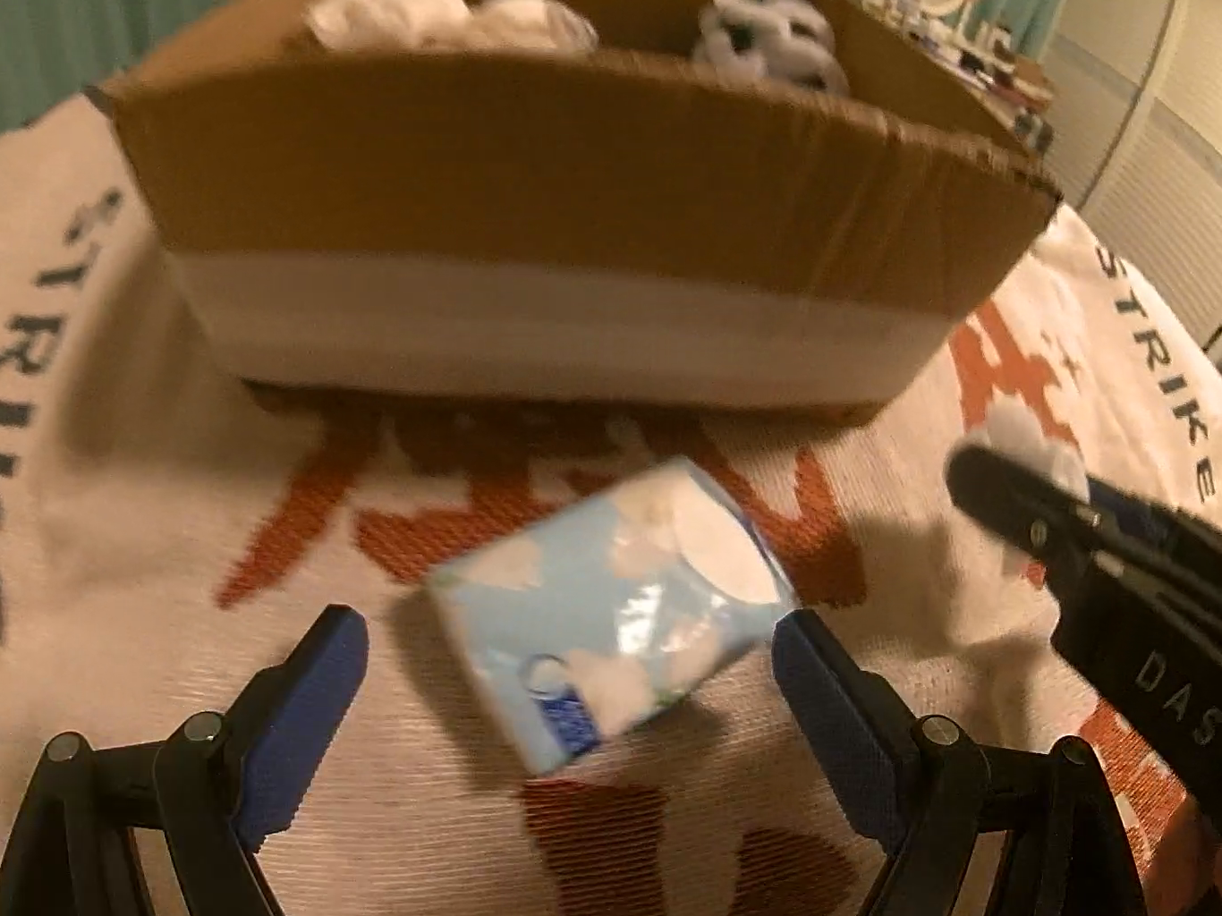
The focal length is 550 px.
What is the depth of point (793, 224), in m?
0.092
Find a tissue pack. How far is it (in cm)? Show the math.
Position in the image: (616, 623)
Endpoints: (560, 510), (671, 705)
Apparent size = sqrt((671 - 560)^2 + (705 - 510)^2) = 224 px
Actual size ≈ 5.1 cm
Distance from the camera = focal length * actual size / apparent size = 550 * 5.1 / 224 = 12.5 cm
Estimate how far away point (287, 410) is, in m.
0.153
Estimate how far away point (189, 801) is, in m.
0.051
